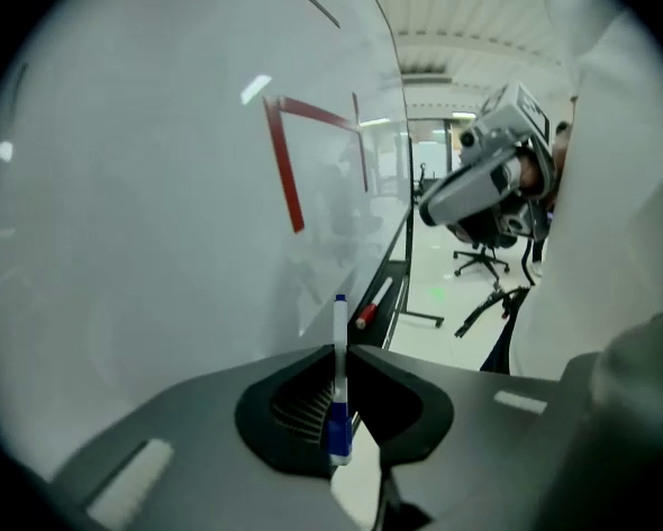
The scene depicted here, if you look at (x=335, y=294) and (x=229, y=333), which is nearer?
(x=229, y=333)

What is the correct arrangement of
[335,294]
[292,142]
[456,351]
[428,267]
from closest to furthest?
[292,142] → [335,294] → [456,351] → [428,267]

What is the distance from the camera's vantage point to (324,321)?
15.5 cm

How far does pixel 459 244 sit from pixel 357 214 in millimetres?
2524

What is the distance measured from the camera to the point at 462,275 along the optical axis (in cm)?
153.0

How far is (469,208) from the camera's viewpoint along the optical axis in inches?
4.05

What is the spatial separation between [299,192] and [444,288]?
68.92 inches

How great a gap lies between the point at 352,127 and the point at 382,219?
0.177 meters

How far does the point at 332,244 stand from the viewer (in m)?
0.153

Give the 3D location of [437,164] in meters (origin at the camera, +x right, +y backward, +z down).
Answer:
(2.775, -3.600, -2.681)

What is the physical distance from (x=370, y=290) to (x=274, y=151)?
22.6cm

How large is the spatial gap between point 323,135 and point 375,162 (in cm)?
15.6

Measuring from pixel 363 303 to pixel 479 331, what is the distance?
139.9 cm

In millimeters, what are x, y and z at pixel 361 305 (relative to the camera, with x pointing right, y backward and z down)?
(42, -235, 57)

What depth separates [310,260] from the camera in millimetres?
127

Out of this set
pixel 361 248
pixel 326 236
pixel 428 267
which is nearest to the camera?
pixel 326 236

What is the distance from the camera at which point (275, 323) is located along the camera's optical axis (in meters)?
0.102

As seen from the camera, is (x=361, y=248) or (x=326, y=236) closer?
(x=326, y=236)

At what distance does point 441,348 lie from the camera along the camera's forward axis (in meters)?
0.975

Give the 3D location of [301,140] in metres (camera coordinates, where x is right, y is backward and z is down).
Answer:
(-0.021, -0.099, -0.085)

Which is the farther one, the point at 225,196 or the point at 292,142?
the point at 292,142

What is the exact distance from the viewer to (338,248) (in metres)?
0.164

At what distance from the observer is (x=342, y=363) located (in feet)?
0.347
